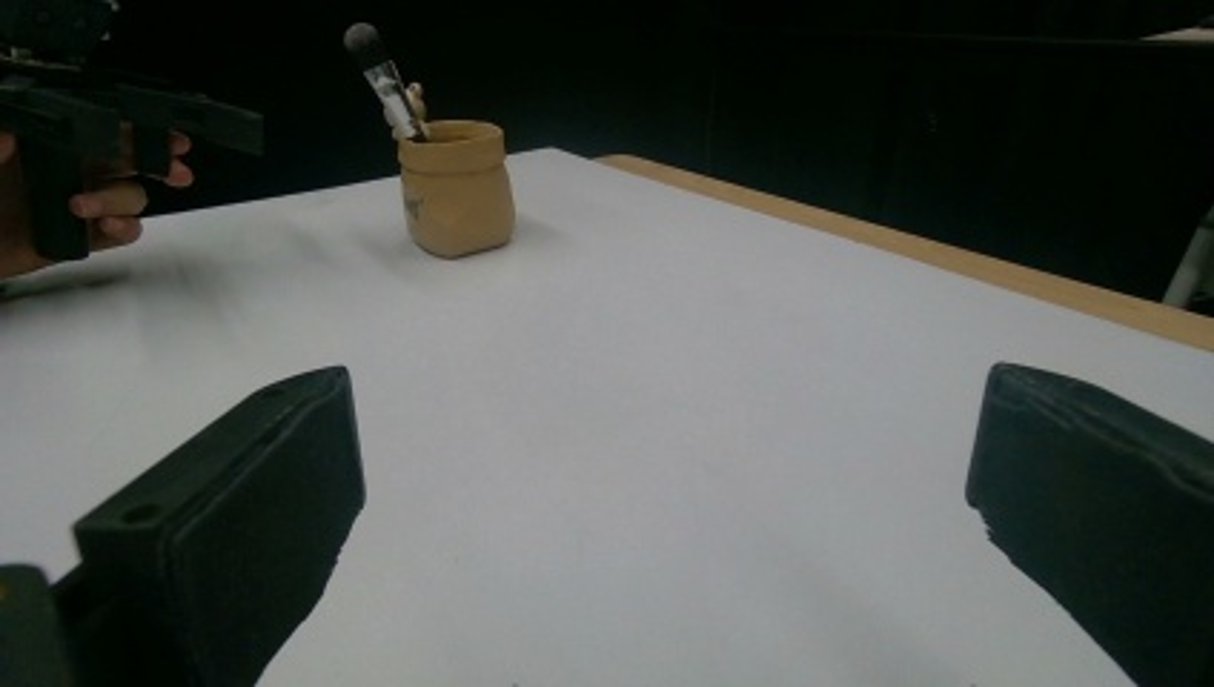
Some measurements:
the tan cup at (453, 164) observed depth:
0.397 metres.
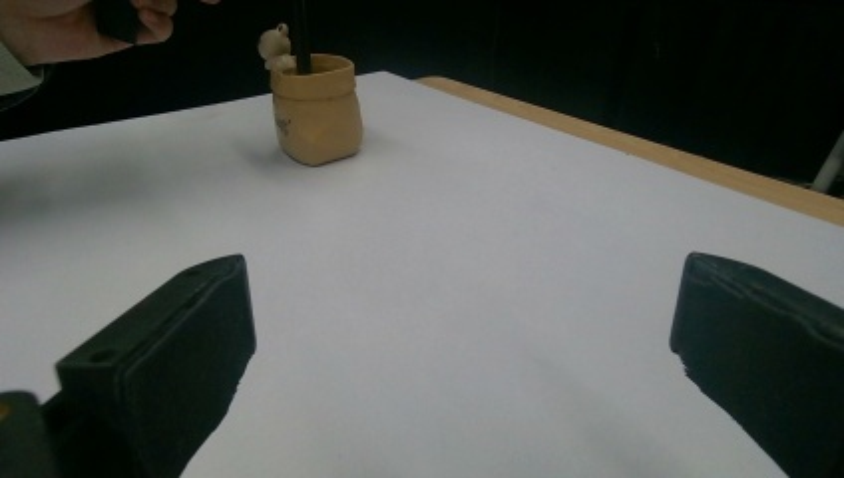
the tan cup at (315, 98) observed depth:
0.348 metres.
